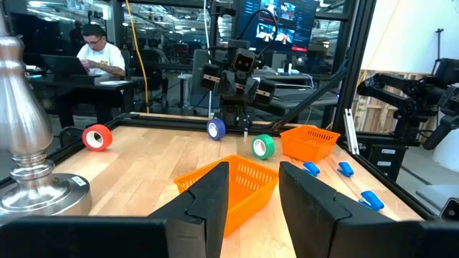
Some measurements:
Find the offset of the small orange basket near (254,179) from the fingertip point, expressed in the gripper frame. Measure in meters. Reply in plain English.
0.031 metres to the right, 0.177 metres down and 0.281 metres forward, gripper frame.
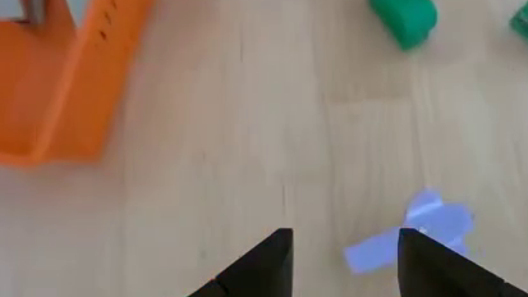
Find the offset of the basket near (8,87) from the fingertip point, expressed in the gripper frame. Measure in meters. Reply in plain English.
0.160 metres to the left, 0.026 metres up and 0.111 metres forward, gripper frame.
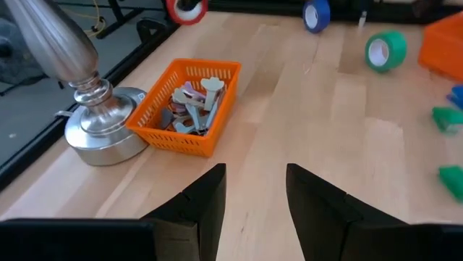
Find the offset of the orange basket near (185,69) from the fingertip point, expressed in the gripper frame. Measure in meters. Reply in plain English.
0.089 metres to the left, 0.021 metres up and 0.296 metres forward, gripper frame.
